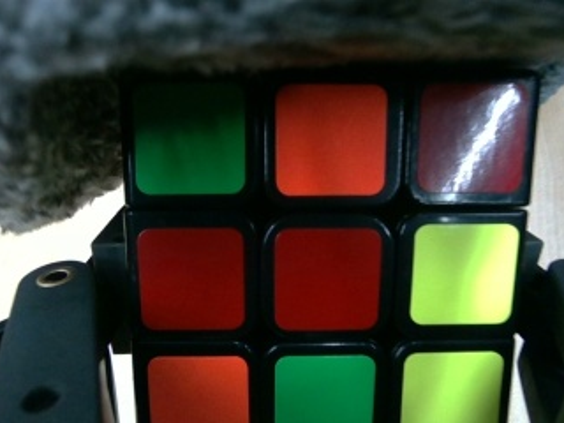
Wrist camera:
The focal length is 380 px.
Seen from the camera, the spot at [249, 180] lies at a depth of 6.6 cm.
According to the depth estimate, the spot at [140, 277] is 6.7 cm from the camera.
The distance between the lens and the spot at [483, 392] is 7.0 cm.
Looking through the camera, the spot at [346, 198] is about 6.7 cm away.
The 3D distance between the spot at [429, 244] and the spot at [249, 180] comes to 3.3 cm.
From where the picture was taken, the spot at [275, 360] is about 7.0 cm away.
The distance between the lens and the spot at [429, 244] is 6.7 cm.
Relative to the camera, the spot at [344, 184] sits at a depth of 6.6 cm.
